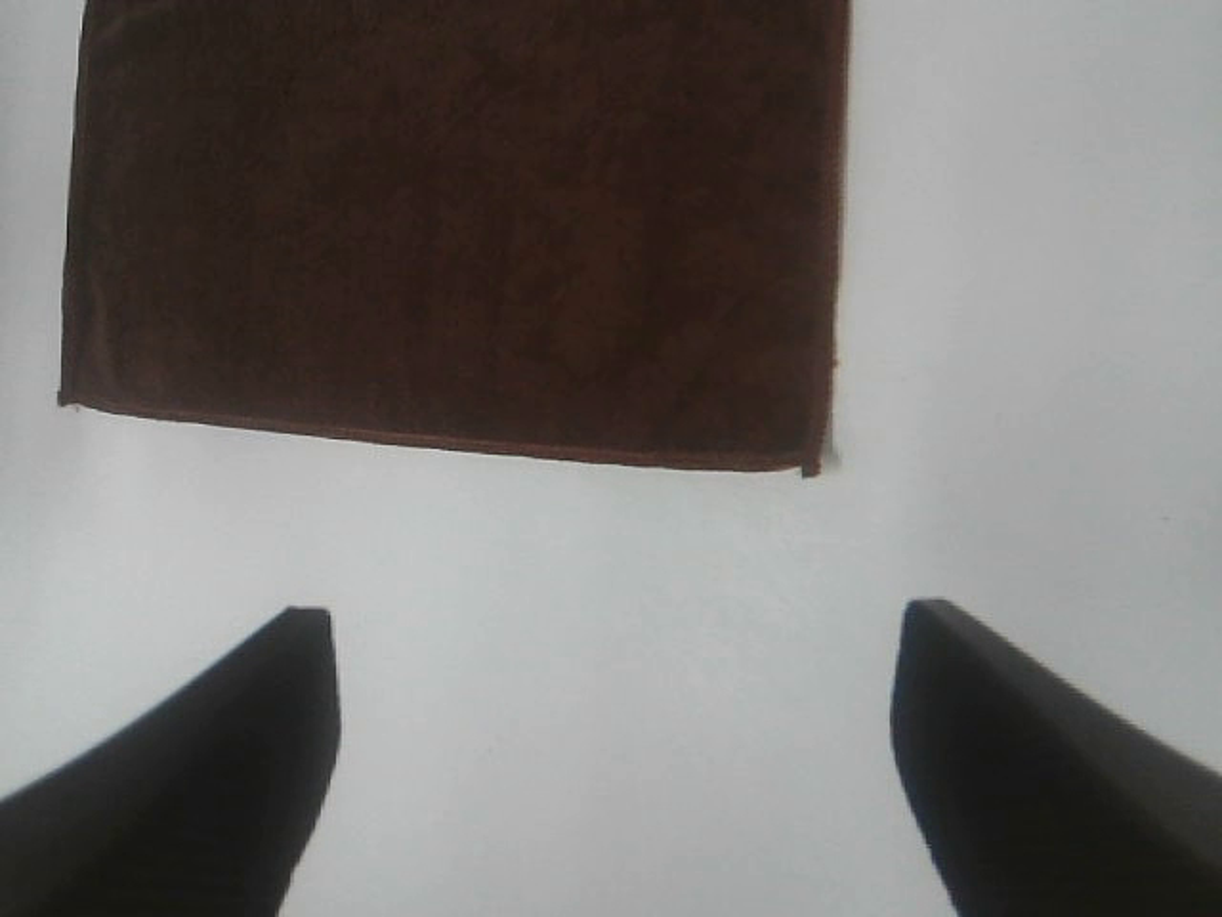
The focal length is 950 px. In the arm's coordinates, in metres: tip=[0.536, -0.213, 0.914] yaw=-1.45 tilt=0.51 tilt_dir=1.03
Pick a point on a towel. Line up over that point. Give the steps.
Towel: pixel (459, 213)
Where the gripper would land: (834, 507)
Gap right in the image ≈ -0.132 m
Gap up in the image ≈ 0.092 m
Image right, in the arm's axes = (cos(yaw), sin(yaw)) = (cos(-1.45), sin(-1.45)) = (0.121, -0.993)
Image up, in the arm's axes = (-sin(yaw), cos(yaw)) = (0.993, 0.121)
Move = gap right × image right + gap up × image up = -0.132 × (0.121, -0.993) + 0.092 × (0.993, 0.121) = (0.075, 0.142) m
Target = tip + move = (0.536, -0.213) + (0.075, 0.142) = (0.611, -0.071) m
Length of the move = √(0.075² + 0.142²) = 0.161 m
Lined up already (within 0.02 m)? 0.161 ≥ 0.02, so no
